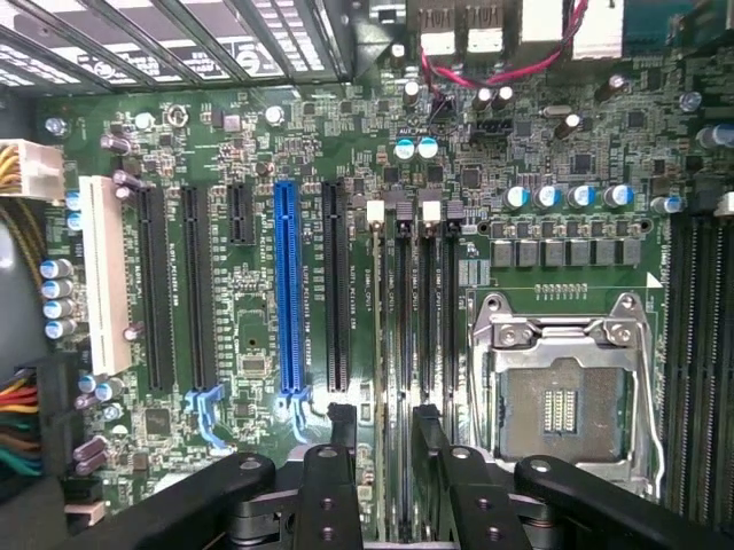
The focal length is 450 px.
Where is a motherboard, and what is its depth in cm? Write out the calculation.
Position in the image: (379, 245)
Edges: (73, 309), (667, 291)
Span in the image = √((667 - 73)² + (309 - 291)²) = 594 px
Real span ≈ 26.5 cm
Distance = focal length × real span / span in the image = 450 × 26.5 / 594 = 20.1 cm
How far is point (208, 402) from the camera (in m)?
0.196
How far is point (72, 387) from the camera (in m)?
0.205
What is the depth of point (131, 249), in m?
0.205
